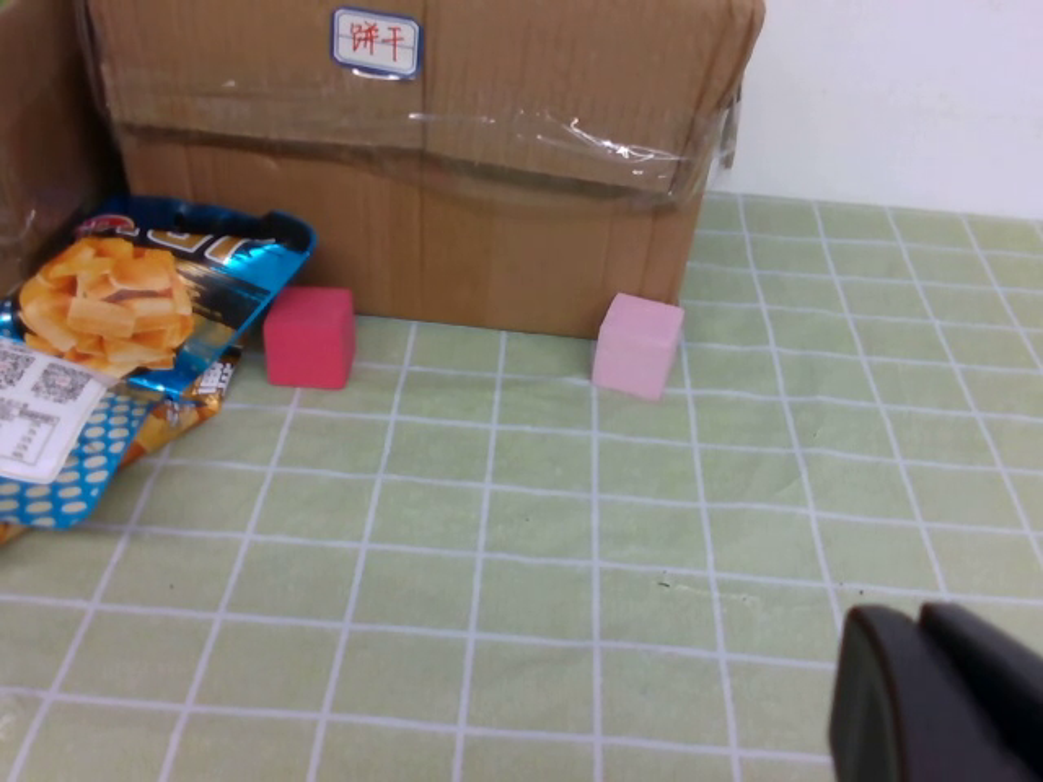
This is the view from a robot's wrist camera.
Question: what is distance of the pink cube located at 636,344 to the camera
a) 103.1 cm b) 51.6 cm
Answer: b

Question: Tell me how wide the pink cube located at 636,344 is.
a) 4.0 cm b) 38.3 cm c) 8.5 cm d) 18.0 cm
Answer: a

